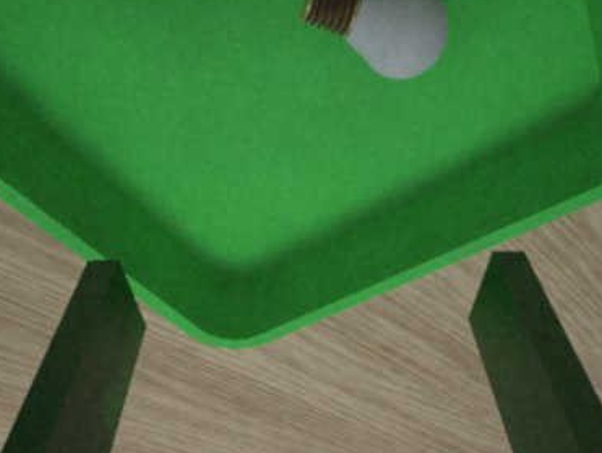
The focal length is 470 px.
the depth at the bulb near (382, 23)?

12.9 centimeters.

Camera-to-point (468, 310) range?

25.2 centimeters.

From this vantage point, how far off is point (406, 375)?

29.2 centimeters.

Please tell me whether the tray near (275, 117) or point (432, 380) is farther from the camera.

Point (432, 380).

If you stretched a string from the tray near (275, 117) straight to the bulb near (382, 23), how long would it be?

5.5 centimeters.

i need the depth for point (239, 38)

15.3 centimeters.

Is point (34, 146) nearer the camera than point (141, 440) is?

Yes.

